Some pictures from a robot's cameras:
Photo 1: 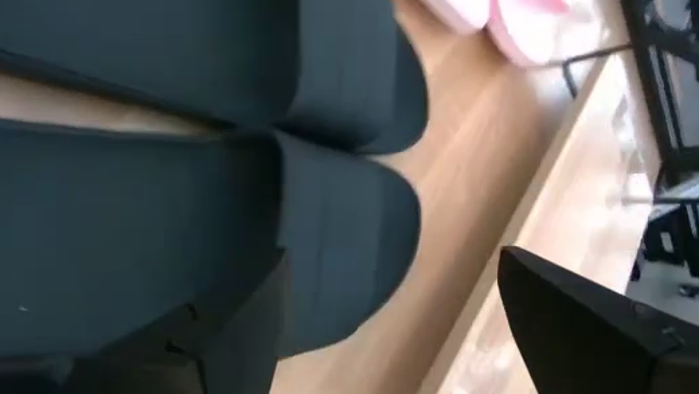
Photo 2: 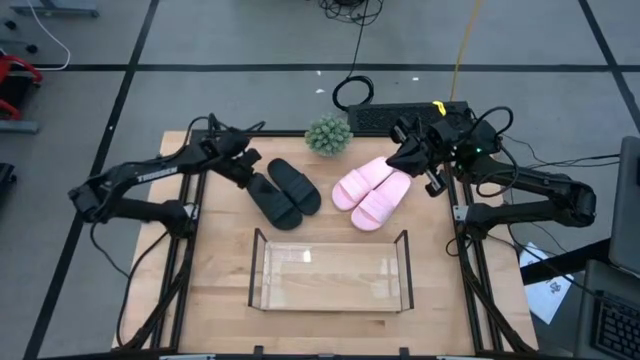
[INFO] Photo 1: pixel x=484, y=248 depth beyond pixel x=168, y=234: 174 mm
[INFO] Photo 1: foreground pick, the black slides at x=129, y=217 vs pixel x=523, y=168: The black slides at x=129, y=217
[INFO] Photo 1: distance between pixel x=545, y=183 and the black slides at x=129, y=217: 278 mm
